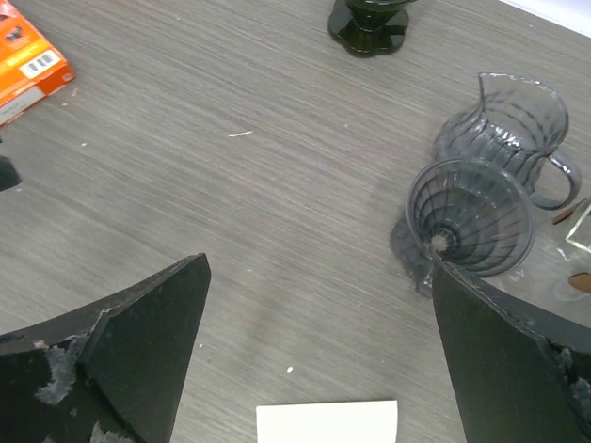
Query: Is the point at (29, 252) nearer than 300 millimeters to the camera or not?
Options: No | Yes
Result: No
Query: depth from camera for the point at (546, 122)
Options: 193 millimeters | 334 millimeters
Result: 334 millimeters
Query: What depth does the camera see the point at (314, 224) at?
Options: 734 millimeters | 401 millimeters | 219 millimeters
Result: 401 millimeters
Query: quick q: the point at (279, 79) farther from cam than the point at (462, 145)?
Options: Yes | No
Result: Yes
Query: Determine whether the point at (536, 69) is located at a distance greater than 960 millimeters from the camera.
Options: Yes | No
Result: No
